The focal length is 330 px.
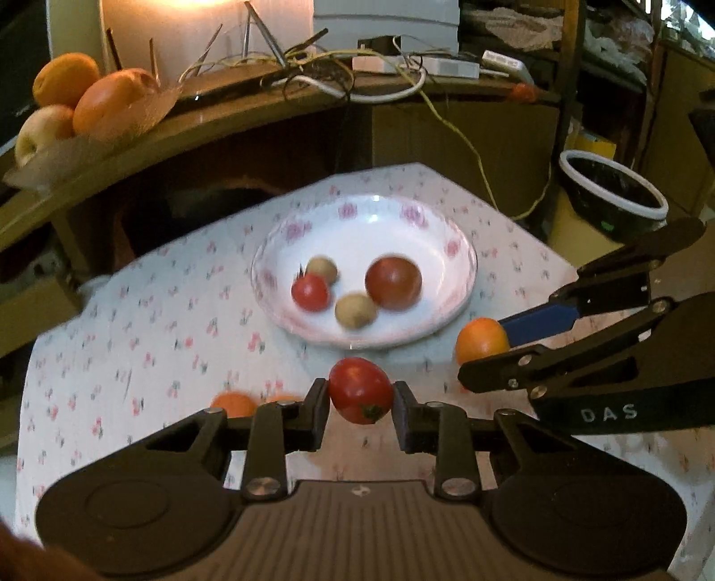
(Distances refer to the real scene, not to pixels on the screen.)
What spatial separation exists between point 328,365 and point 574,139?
3.346 feet

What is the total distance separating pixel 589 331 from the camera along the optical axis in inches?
9.13

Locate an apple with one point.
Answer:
[46,132]

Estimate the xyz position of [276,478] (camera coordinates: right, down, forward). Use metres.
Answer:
(-0.018, 0.036, 0.063)

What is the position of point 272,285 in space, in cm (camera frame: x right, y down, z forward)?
(-6.9, -1.9, 25.6)

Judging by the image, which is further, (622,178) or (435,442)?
(622,178)

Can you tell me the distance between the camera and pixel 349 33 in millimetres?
514

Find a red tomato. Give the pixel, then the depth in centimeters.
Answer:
(361, 390), 13.5 centimeters

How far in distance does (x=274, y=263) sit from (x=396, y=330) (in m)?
0.117

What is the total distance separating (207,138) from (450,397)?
0.327 meters

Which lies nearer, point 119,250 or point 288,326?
point 288,326

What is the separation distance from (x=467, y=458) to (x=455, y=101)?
1.597 ft

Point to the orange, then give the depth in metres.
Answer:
(481, 341), 0.160 metres

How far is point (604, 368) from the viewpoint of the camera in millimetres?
84

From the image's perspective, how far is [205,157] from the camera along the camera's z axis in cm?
38.4

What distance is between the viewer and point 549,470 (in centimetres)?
5.8

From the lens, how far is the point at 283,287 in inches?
10.40

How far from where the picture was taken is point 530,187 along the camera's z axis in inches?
22.43

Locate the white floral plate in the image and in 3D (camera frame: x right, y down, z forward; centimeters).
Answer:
(447, 233), at (7.7, -6.8, 28.1)

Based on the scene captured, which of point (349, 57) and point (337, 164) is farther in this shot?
point (349, 57)

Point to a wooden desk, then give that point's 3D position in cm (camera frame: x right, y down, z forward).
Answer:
(250, 116), at (-11.3, -20.0, 29.1)

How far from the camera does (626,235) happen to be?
44.6cm
